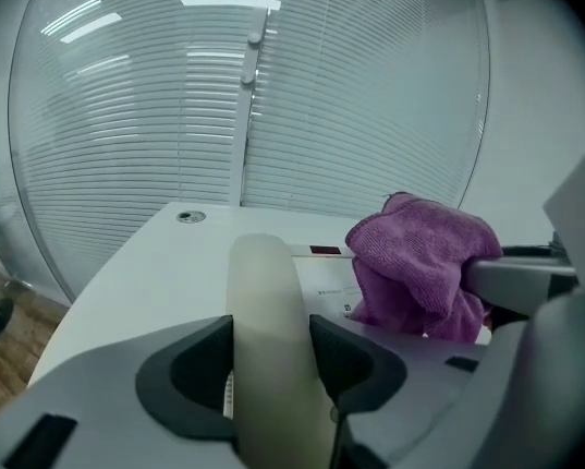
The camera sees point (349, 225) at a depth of 53.8cm.
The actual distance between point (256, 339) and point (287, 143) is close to 46.5cm.
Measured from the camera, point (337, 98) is 38.5cm away.
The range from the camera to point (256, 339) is 8.1cm.
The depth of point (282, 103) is 36.7cm.
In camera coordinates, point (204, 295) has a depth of 18.5cm.
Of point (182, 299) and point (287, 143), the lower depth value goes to point (182, 299).
